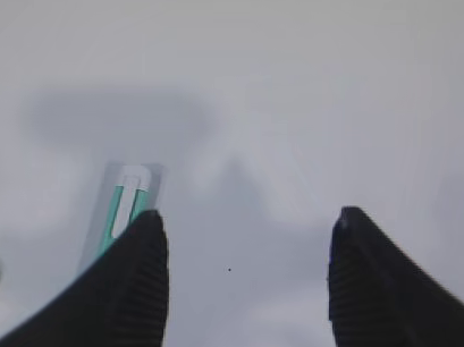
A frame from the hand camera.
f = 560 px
<question>What is the depth gap between the gripper fingertips and the teal pen at column 126, row 203, along the approach direction only? A rough figure will do. Answer in a sentence.</question>
<answer>The forward offset of the teal pen at column 126, row 203 from the gripper's fingertips along the gripper's pointing direction is 12 cm.</answer>
<question>Is the teal pen at column 126, row 203 left or right of the gripper, and by how much? A rough figure will do. Answer in a sentence.</question>
<answer>Lining my fingers up with the teal pen at column 126, row 203 takes a sideways move of 6 cm left.</answer>
